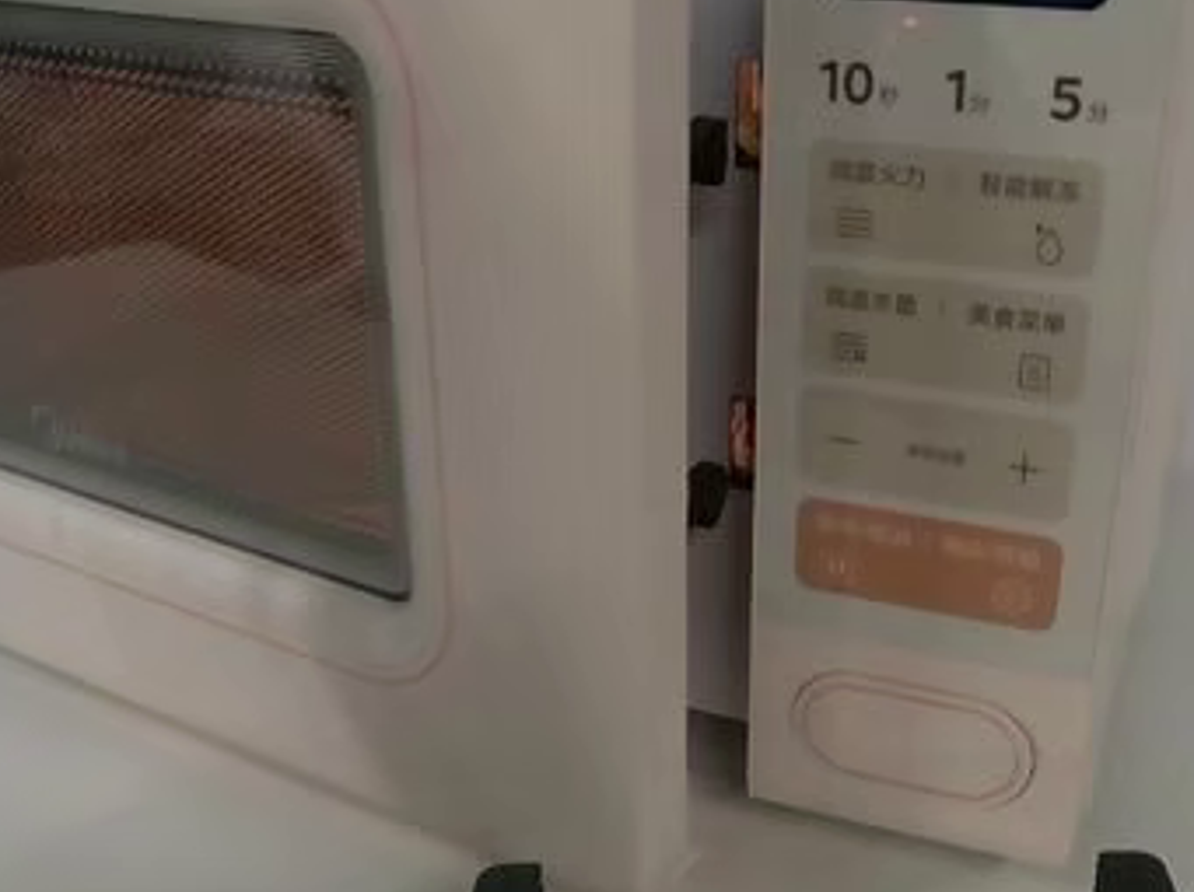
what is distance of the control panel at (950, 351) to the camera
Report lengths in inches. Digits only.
11.2
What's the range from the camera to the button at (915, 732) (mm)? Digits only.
324
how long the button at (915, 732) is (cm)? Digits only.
5.8
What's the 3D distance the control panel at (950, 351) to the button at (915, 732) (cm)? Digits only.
9.5
